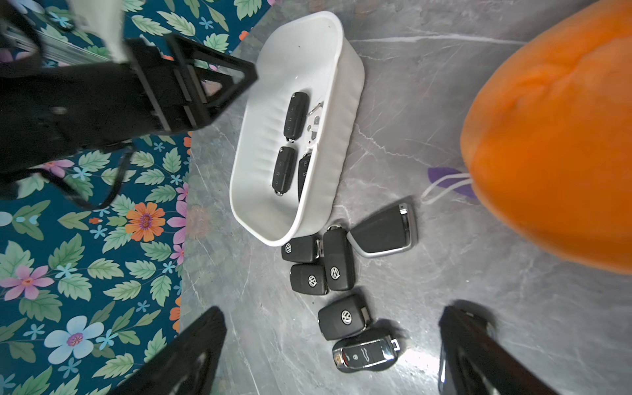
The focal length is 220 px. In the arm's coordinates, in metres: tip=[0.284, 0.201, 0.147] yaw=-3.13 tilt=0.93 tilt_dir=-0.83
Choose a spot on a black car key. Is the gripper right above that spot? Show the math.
Black car key: pixel (343, 317)
Spot straight below the gripper: (430, 277)
Gap right in the image: about -0.084 m
Gap up in the image: about -0.045 m
Image right, in the arm's axes = (cos(yaw), sin(yaw)) = (cos(-3.13), sin(-3.13)) = (-1.000, -0.012)
Image up, in the arm's axes = (-sin(yaw), cos(yaw)) = (0.012, -1.000)
Move = gap right * image right + gap up * image up = -0.084 * (-1.000, -0.012) + (-0.045) * (0.012, -1.000) = (0.083, 0.046) m
Goal = tip + move = (0.284, 0.201) + (0.083, 0.046) = (0.367, 0.247) m
Distance to move = sqrt(0.083^2 + 0.046^2) = 0.095 m
Lined up (within 0.02 m)? 0.095 >= 0.02, so no
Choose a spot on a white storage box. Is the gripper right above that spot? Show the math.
White storage box: pixel (308, 61)
Spot straight below the gripper: (430, 277)
Gap right in the image: about -0.126 m
Gap up in the image: about 0.249 m
Image right, in the arm's axes = (cos(yaw), sin(yaw)) = (cos(-3.13), sin(-3.13)) = (-1.000, -0.012)
Image up, in the arm's axes = (-sin(yaw), cos(yaw)) = (0.012, -1.000)
Move = gap right * image right + gap up * image up = -0.126 * (-1.000, -0.012) + 0.249 * (0.012, -1.000) = (0.129, -0.247) m
Goal = tip + move = (0.284, 0.201) + (0.129, -0.247) = (0.413, -0.046) m
Distance to move = sqrt(0.129^2 + (-0.247)^2) = 0.279 m
Lined up (within 0.02 m)? 0.279 >= 0.02, so no
